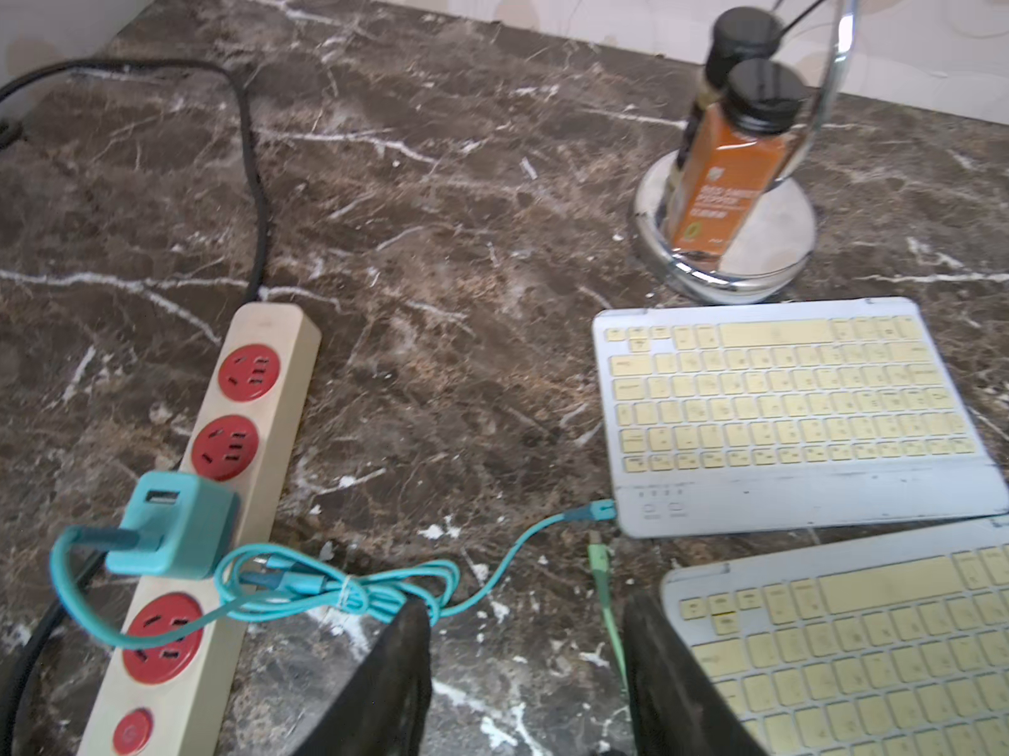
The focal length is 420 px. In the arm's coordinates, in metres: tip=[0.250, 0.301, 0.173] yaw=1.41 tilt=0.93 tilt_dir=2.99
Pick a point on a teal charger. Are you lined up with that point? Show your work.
Teal charger: pixel (181, 510)
Where the gripper would land if it went straight down: (530, 607)
Gap right in the image ≈ -0.151 m
Gap up in the image ≈ 0.034 m
Image right, in the arm's axes = (cos(yaw), sin(yaw)) = (cos(1.41), sin(1.41)) = (0.160, 0.987)
Image up, in the arm's axes = (-sin(yaw), cos(yaw)) = (-0.987, 0.160)
Move = gap right * image right + gap up * image up = -0.151 * (0.160, 0.987) + 0.034 * (-0.987, 0.160) = (-0.058, -0.144) m
Target = tip + move = (0.250, 0.301) + (-0.058, -0.144) = (0.192, 0.157) m
Length of the move = sqrt((-0.058)^2 + (-0.144)^2) = 0.155 m
Lined up (within 0.02 m)? 0.155 >= 0.02, so no
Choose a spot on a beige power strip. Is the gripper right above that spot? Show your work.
Beige power strip: pixel (152, 720)
Where the gripper would land if it went straight down: (530, 607)
Gap right in the image ≈ -0.174 m
Gap up in the image ≈ -0.044 m
Image right, in the arm's axes = (cos(yaw), sin(yaw)) = (cos(1.41), sin(1.41)) = (0.160, 0.987)
Image up, in the arm's axes = (-sin(yaw), cos(yaw)) = (-0.987, 0.160)
Move = gap right * image right + gap up * image up = -0.174 * (0.160, 0.987) + (-0.044) * (-0.987, 0.160) = (0.016, -0.179) m
Target = tip + move = (0.250, 0.301) + (0.016, -0.179) = (0.266, 0.122) m
Length of the move = sqrt(0.016^2 + (-0.179)^2) = 0.180 m
Lined up (within 0.02 m)? 0.180 >= 0.02, so no
